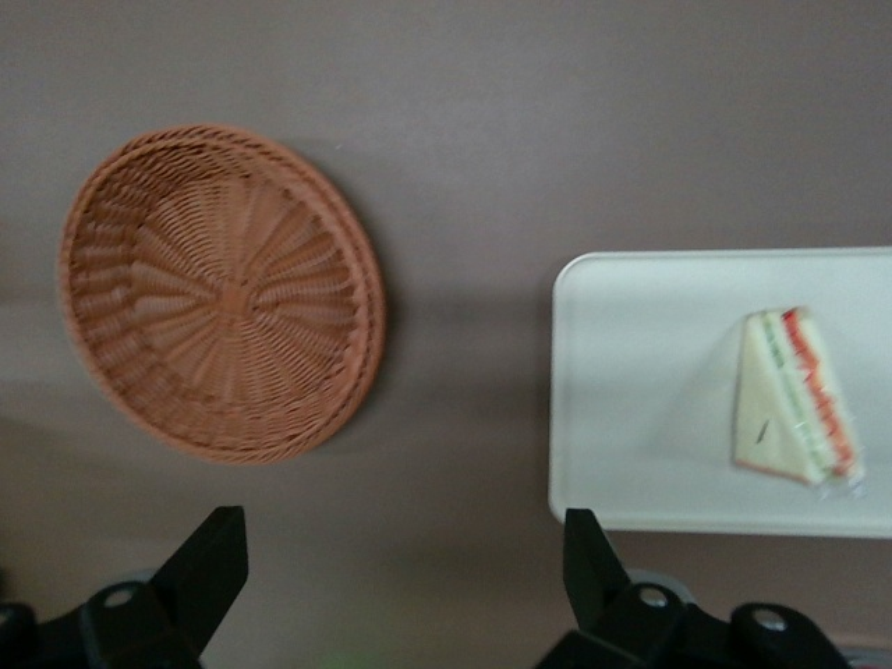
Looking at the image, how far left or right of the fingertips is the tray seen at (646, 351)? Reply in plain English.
It's 189 mm right.

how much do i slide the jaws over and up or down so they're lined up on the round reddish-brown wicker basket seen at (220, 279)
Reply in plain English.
Shift it 194 mm left and 54 mm up.

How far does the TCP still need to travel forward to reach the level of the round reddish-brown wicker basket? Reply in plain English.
342 mm along the approach axis.

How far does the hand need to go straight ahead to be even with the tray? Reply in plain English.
About 319 mm.

